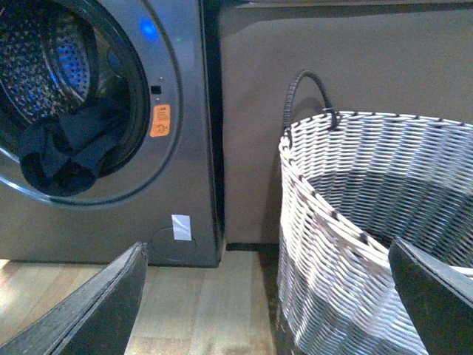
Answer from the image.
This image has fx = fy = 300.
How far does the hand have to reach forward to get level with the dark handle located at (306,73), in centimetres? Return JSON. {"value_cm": 42.6}
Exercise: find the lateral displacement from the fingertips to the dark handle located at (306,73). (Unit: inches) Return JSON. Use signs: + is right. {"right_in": 4.1}
